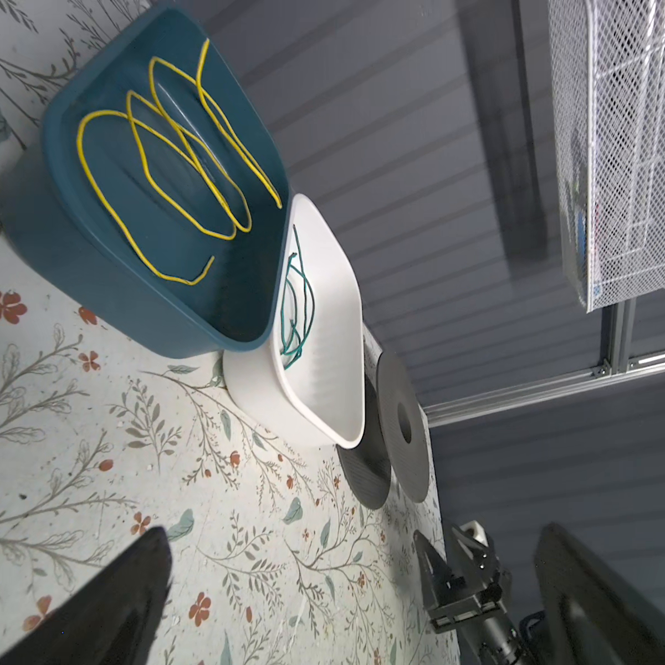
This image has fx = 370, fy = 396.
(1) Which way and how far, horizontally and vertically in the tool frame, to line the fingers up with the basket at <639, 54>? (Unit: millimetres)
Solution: 248 to the right, 144 up
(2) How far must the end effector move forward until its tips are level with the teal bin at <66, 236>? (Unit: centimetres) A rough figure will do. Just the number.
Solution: 11
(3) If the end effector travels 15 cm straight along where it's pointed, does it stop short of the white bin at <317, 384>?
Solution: yes
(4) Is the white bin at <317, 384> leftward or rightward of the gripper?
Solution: left
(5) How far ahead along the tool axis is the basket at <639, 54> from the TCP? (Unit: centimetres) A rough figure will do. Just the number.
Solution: 32
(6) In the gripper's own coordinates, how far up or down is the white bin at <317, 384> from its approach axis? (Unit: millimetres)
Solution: 158 down
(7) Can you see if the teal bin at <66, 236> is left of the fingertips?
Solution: yes
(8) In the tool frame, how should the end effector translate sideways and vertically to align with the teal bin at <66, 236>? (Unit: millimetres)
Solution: 130 to the left, 48 up
